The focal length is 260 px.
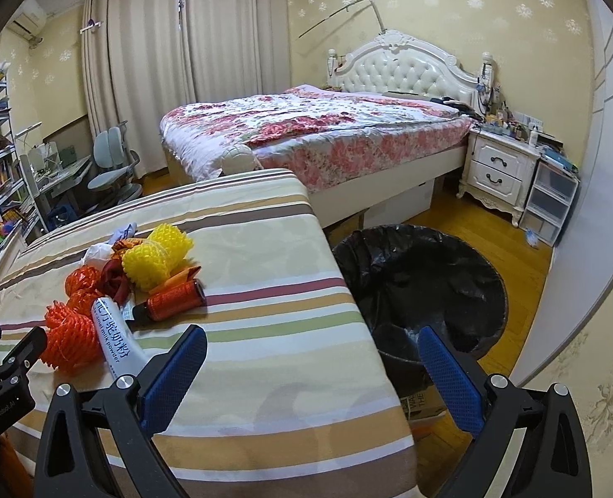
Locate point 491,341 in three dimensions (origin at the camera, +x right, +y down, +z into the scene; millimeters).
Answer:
(204, 101, 215)

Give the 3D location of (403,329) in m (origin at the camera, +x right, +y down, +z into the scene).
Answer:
(0.163, 0.135, 0.398)

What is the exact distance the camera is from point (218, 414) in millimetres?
137

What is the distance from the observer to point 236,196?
0.388m

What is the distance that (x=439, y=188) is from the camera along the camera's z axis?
1640 mm

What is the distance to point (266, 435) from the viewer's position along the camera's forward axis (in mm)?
127

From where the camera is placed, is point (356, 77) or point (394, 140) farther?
point (356, 77)

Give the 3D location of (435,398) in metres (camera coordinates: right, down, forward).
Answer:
(0.250, 0.289, 0.391)

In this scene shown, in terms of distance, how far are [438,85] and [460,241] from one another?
205.1 centimetres

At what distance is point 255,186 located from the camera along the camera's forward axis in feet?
1.366

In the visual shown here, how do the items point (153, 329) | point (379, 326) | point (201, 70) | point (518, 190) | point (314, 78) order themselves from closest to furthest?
point (153, 329), point (379, 326), point (518, 190), point (201, 70), point (314, 78)

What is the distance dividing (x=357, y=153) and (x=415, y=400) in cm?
82.4

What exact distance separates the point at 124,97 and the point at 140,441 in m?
3.013

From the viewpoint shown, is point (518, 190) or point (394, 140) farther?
point (518, 190)

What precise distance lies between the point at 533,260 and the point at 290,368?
161.9cm

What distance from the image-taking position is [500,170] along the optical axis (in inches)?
50.46

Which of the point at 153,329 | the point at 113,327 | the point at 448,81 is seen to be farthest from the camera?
the point at 448,81

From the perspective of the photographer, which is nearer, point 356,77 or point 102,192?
point 102,192

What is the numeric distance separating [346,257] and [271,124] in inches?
24.60

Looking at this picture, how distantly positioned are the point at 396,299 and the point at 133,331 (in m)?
0.384

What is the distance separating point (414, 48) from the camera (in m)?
1.609

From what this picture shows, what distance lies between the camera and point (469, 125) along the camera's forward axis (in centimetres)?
133.6

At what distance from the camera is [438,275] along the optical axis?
39.4 centimetres
